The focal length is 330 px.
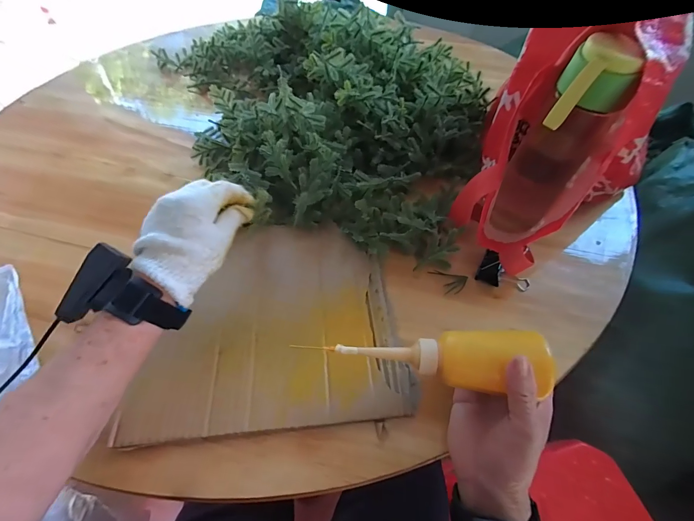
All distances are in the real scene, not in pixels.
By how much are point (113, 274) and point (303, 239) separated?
20.8 cm

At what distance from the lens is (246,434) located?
30.2 cm

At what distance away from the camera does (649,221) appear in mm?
566

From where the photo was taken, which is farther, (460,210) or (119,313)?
(460,210)

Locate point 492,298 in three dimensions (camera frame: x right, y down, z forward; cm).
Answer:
(17.3, 4.5, 38.9)

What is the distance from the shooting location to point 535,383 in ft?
0.809

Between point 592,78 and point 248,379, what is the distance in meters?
0.416

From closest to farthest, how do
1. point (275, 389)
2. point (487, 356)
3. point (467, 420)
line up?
point (487, 356) < point (467, 420) < point (275, 389)

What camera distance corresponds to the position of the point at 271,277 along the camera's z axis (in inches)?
15.24

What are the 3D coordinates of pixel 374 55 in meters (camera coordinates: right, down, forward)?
(0.046, -0.351, 0.557)

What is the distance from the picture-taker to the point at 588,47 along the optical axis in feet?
0.953

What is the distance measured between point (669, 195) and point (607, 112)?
41.5 cm

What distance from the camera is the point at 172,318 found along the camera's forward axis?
0.294 meters

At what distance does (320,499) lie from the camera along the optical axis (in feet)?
2.815

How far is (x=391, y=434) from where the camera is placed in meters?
0.308

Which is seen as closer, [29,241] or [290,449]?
[290,449]

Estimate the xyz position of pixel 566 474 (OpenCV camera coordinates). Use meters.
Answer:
(0.353, 0.345, 0.525)

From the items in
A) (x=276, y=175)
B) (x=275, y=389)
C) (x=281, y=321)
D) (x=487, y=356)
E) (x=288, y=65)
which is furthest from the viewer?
(x=288, y=65)

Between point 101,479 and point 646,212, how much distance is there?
0.835 metres

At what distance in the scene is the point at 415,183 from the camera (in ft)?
1.586

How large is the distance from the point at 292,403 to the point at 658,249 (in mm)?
746

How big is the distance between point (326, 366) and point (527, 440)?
0.599 feet

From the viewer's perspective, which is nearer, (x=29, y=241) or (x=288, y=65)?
(x=29, y=241)
